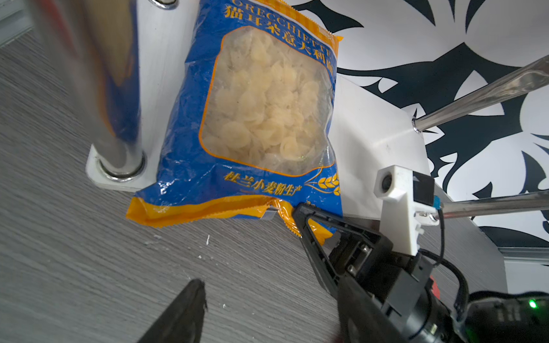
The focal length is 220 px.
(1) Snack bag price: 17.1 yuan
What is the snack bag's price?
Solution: 17.1 yuan
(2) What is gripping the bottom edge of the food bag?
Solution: A black robot gripper
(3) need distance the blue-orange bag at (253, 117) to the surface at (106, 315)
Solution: 20 cm
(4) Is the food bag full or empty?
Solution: Full
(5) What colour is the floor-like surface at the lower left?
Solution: Grey
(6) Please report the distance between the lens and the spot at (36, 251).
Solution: 17 cm
